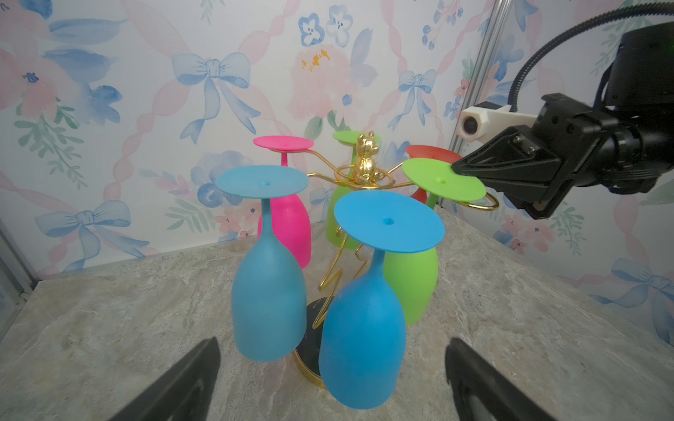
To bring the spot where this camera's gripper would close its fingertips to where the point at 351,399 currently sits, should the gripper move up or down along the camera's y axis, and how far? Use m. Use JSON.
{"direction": "down", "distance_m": 0.097}

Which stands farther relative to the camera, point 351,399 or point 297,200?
point 297,200

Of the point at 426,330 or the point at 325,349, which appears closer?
the point at 325,349

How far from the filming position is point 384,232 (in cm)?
14.9

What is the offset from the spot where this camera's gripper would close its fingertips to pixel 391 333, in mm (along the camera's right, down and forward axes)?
(49, 37, 95)

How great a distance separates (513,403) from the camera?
2.43 inches

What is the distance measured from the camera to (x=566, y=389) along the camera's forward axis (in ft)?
1.273

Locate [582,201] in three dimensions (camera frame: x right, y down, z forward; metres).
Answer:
(0.658, -0.037, 0.617)

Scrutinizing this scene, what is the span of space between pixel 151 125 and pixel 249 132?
0.188 meters

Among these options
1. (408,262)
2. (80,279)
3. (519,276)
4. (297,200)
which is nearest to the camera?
(408,262)

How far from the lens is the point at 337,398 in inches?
8.23

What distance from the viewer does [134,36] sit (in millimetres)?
409

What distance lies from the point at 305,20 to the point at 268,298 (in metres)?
0.557

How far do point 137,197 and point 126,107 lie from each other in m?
0.172

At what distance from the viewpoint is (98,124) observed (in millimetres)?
434

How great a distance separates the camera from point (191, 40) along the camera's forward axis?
0.446 metres

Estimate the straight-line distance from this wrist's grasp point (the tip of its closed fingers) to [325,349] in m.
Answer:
0.130

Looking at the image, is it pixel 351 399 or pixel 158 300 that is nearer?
pixel 351 399

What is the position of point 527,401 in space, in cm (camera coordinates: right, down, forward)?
(5.2, 4.6, 6.2)

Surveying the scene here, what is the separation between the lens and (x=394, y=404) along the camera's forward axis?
34.7cm

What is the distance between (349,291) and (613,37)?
0.832 metres

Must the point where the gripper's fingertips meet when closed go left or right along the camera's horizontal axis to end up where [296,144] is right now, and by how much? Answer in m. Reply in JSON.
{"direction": "left", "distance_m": 0.044}

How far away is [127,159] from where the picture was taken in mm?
477

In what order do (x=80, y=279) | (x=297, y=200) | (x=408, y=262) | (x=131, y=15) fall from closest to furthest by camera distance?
(x=408, y=262) < (x=297, y=200) < (x=131, y=15) < (x=80, y=279)

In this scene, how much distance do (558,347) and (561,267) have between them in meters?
0.334

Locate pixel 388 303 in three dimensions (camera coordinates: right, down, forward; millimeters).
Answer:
(46, 66, 191)

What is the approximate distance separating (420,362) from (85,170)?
702 millimetres
